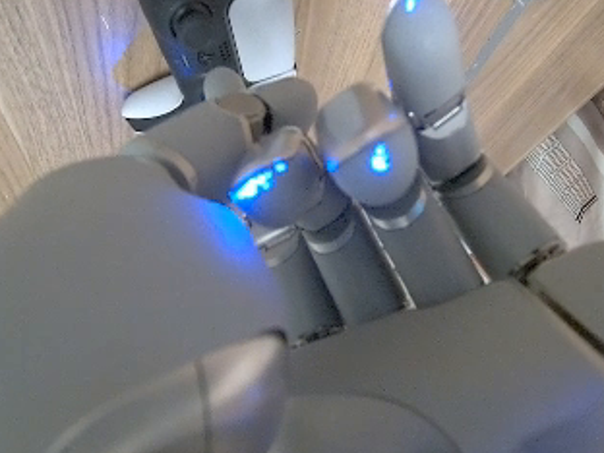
Q1. How much further away from here is point (599, 22) than point (35, 30) in centimeters?
A1. Approximately 16.3cm

Q2. Need the farther of point (312, 30) and point (461, 43) from the camera.
A2. Point (461, 43)

Q3. Is point (595, 62) less than 68cm away from where the picture was taken? (yes/no)
A3. Yes

Q4. If I drew a straight line from point (579, 169) to point (461, 43), how long would it be in centimeters?
A4. Approximately 36.4cm

Q5. How far back from the lens is point (579, 169) in centimeters?
A5. Approximately 58.7cm

